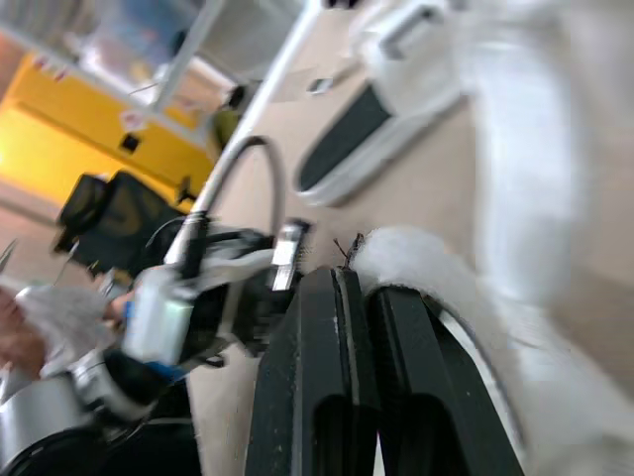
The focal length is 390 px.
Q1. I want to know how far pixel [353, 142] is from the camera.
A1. About 30.7 cm.

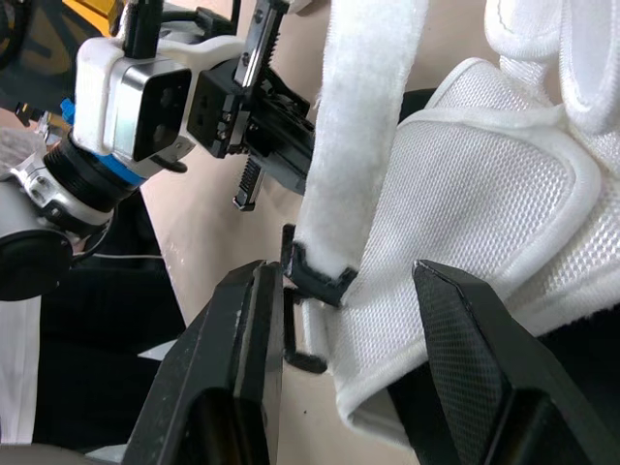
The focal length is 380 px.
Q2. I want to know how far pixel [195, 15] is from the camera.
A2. About 21.0 cm.

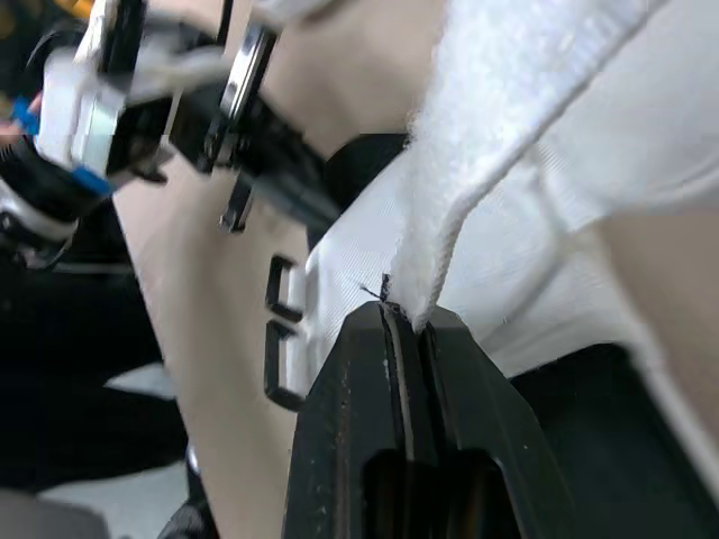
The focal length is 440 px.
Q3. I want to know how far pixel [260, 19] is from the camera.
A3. About 20.5 cm.

